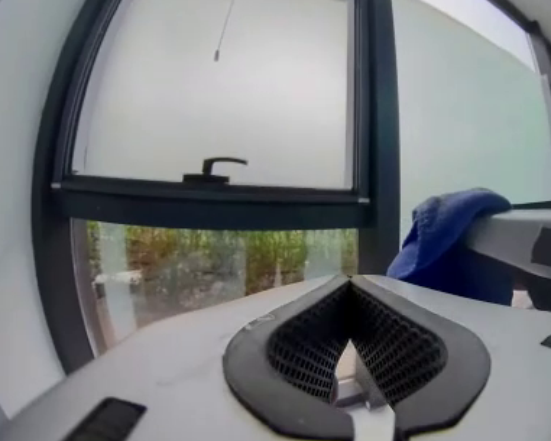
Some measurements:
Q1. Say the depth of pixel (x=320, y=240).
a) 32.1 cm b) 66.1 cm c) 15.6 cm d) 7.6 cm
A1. b)

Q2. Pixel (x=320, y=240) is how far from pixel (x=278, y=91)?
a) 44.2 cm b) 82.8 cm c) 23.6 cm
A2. a)

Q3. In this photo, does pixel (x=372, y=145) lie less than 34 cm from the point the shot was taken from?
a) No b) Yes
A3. a)

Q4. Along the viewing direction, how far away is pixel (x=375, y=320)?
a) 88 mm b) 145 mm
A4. a)

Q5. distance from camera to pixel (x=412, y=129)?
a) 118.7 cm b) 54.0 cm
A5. b)

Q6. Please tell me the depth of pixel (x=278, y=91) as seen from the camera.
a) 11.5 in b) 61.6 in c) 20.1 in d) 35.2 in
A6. c)

